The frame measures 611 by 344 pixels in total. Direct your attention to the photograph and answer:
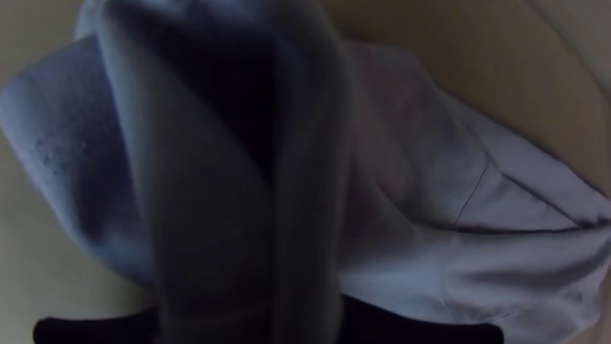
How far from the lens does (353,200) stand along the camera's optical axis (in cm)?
13.6

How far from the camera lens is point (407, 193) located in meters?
0.149

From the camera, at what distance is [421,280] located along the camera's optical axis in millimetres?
150

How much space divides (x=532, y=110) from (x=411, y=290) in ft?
0.702

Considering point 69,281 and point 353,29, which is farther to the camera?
point 353,29

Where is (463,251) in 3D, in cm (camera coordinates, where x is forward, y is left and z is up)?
(15.8, -9.0, -4.2)

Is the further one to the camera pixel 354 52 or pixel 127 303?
pixel 354 52

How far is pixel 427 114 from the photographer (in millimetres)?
155

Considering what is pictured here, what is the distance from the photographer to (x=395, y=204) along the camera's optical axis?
146 mm

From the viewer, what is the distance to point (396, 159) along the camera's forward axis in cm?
14.7

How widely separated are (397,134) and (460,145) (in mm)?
43

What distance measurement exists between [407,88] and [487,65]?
0.119 metres

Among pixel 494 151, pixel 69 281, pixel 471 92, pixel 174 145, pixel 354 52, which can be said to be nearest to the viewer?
pixel 174 145

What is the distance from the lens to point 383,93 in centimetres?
14.8

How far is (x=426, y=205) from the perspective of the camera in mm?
153

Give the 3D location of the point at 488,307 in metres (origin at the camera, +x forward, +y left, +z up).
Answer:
(0.168, -0.123, -0.085)

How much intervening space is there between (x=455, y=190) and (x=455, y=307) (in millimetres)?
69

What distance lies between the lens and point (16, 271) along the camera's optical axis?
0.096 metres

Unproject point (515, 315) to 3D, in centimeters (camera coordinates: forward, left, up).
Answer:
(17.7, -15.9, -9.9)

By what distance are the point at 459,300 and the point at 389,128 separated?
10.9cm

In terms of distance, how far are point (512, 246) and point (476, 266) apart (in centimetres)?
3.7

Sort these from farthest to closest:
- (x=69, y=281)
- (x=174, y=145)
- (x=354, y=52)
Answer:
(x=354, y=52), (x=69, y=281), (x=174, y=145)

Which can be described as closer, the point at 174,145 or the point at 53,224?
the point at 174,145
